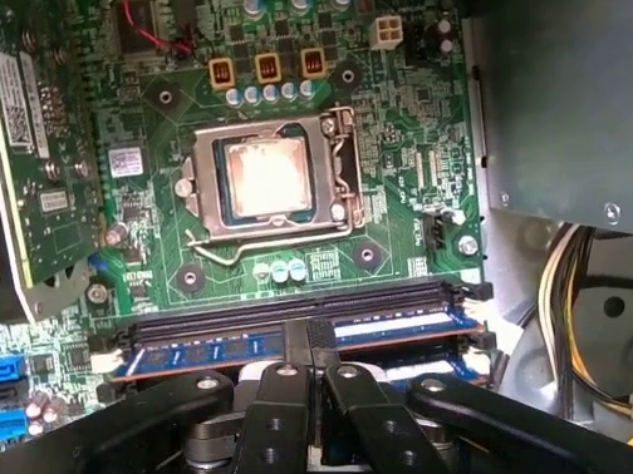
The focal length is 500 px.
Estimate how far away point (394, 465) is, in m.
0.08
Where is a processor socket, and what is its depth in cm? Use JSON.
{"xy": [268, 179], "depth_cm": 20.1}
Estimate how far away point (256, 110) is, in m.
0.20
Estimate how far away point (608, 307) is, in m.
0.23
